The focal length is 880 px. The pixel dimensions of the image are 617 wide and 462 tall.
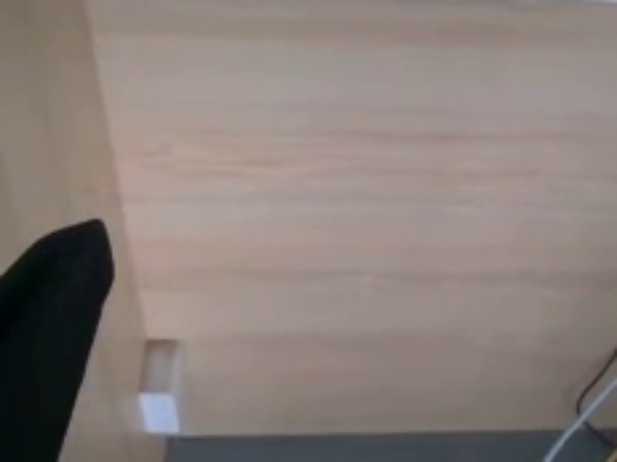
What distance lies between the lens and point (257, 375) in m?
1.151

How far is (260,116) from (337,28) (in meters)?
0.119

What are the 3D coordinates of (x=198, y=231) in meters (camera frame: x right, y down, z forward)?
(-0.117, 0.005, 0.972)

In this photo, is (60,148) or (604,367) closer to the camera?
(60,148)

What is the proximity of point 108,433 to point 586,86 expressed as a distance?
59.6cm

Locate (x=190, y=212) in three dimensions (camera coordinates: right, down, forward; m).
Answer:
(-0.123, -0.015, 0.952)

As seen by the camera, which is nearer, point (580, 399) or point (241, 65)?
point (241, 65)

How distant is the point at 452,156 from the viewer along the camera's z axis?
0.915 m

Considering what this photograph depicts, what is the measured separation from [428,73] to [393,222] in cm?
19.3

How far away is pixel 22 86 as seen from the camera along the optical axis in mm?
637

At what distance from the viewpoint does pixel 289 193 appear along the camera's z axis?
0.941 meters

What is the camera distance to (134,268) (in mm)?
1009

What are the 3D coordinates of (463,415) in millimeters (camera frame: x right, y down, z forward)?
(221, 267, 1226)

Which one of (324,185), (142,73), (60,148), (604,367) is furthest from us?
(604,367)

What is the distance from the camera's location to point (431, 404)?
1205mm

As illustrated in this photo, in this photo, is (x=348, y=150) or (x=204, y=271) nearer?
(x=348, y=150)

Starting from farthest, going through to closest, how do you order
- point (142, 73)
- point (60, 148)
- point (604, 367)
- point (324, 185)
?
point (604, 367), point (324, 185), point (142, 73), point (60, 148)

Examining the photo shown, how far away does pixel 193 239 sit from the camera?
0.977 meters

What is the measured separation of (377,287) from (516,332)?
0.668 feet

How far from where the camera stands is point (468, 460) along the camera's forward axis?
121.1 centimetres

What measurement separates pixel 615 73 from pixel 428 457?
61.6 cm

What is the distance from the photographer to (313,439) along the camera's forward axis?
123.3 cm

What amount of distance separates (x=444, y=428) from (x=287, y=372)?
10.45 inches
